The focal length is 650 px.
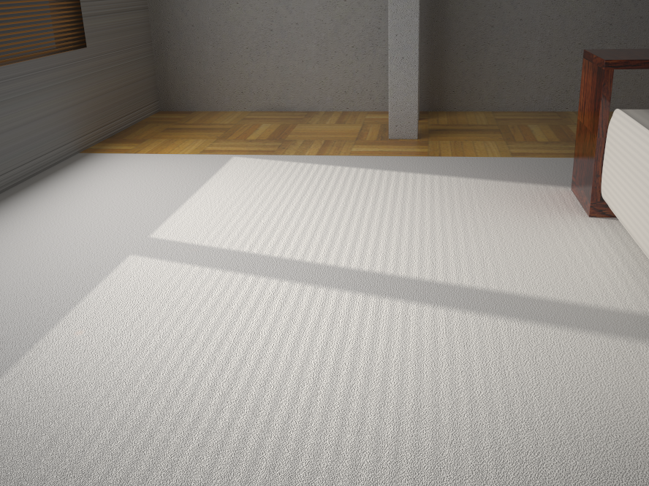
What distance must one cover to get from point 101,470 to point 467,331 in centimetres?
113

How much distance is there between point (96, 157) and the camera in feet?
13.8

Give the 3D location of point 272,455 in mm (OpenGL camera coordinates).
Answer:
(-125, -508, -1603)

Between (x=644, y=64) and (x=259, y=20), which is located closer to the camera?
(x=644, y=64)

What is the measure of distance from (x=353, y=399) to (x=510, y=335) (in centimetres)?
59

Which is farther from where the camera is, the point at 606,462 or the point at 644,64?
the point at 644,64

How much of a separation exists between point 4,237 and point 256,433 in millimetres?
1887

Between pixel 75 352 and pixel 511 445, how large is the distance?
1314mm

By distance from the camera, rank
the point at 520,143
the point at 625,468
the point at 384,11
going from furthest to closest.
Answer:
the point at 384,11
the point at 520,143
the point at 625,468

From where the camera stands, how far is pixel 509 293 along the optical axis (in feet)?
7.55

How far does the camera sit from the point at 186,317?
2.23 metres

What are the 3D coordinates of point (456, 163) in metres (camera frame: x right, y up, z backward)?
(0.79, 0.48, -3.82)

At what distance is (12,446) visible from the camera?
1.67m

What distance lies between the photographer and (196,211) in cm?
319

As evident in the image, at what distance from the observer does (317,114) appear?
5.26m

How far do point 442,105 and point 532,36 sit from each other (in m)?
0.87

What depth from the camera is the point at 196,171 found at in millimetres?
3841

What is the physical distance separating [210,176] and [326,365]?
2042mm

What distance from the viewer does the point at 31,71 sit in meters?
3.75

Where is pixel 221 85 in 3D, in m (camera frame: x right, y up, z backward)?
(-0.87, 1.34, -5.41)

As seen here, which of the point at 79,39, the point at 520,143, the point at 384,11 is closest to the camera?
the point at 520,143

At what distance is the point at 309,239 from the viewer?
2817mm

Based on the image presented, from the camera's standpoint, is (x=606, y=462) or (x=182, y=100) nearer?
(x=606, y=462)
